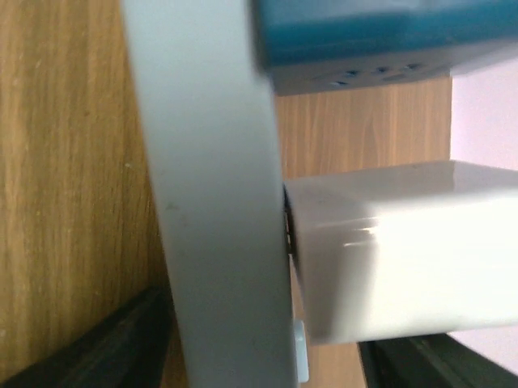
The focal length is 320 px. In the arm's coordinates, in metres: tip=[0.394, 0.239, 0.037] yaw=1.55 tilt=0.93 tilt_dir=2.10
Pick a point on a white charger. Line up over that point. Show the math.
White charger: pixel (405, 250)
Where the gripper would land: (208, 287)
Offset right in the picture ≈ -0.009 m (measured parallel to the ground, though from here the point appears right of the landing spot)
Offset up in the picture ≈ 0.024 m
Picture right, in the arm's axes = (cos(yaw), sin(yaw)) = (cos(1.55), sin(1.55)) = (0.021, 1.000)
Picture up, in the arm's axes = (-sin(yaw), cos(yaw)) = (-1.000, 0.021)
Move = offset right × picture right + offset up × picture up = -0.009 × (0.021, 1.000) + 0.024 × (-1.000, 0.021) = (-0.024, -0.008) m
Goal = tip + move = (0.394, 0.239) + (-0.024, -0.008) = (0.370, 0.231) m
Length of the move = √((-0.024)² + (-0.008)²) = 0.025 m
Lined up before moving (within 0.02 m)? 0.025 ≥ 0.02, so no
